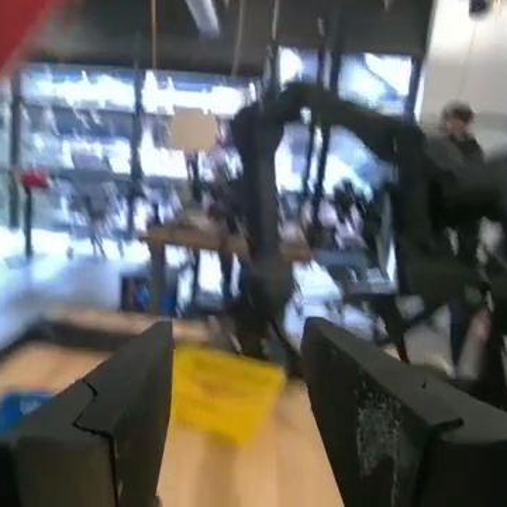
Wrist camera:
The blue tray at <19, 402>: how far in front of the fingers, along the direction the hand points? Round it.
Approximately 31 centimeters.
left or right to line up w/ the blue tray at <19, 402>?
Left.
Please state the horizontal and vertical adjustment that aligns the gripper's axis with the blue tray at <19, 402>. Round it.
Left 21 centimeters and down 25 centimeters.
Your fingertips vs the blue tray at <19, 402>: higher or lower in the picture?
Higher.
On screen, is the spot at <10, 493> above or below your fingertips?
Below.
